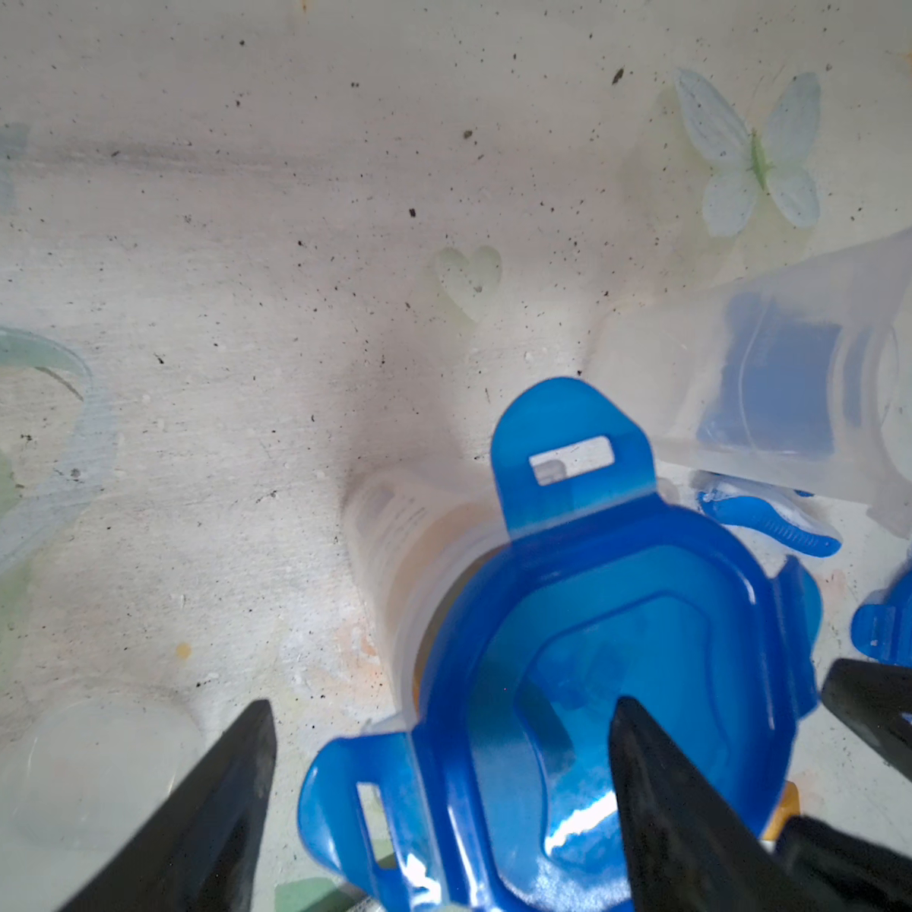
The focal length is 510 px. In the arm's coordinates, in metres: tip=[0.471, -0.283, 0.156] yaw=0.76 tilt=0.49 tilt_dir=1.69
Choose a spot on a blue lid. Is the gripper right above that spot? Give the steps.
Blue lid: pixel (624, 600)
Spot straight below the gripper: (449, 731)
Gap right in the image ≈ 0.036 m
Gap up in the image ≈ 0.021 m
Image right, in the arm's axes = (cos(yaw), sin(yaw)) = (cos(0.76), sin(0.76)) = (0.725, 0.689)
Image up, in the arm's axes = (-sin(yaw), cos(yaw)) = (-0.689, 0.725)
Move = gap right * image right + gap up * image up = 0.036 * (0.725, 0.689) + 0.021 * (-0.689, 0.725) = (0.012, 0.040) m
New position = tip + move = (0.471, -0.283) + (0.012, 0.040) = (0.483, -0.243) m
Distance to move = sqrt(0.012^2 + 0.040^2) = 0.042 m
Lined up (within 0.02 m)? 0.042 >= 0.02, so no
